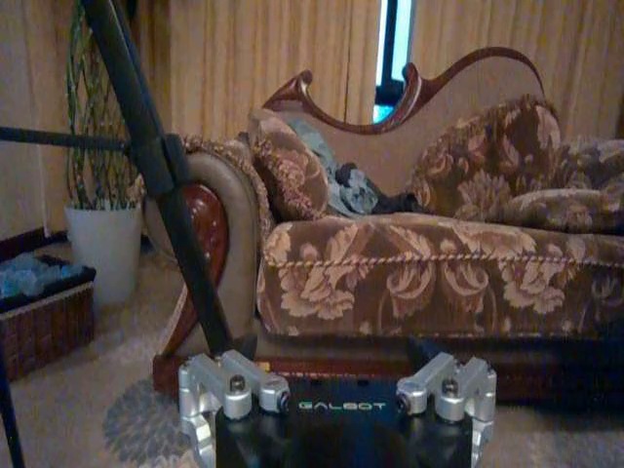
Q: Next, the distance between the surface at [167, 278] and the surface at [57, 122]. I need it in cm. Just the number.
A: 112
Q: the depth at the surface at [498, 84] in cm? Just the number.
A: 177
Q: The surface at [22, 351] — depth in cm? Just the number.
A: 99
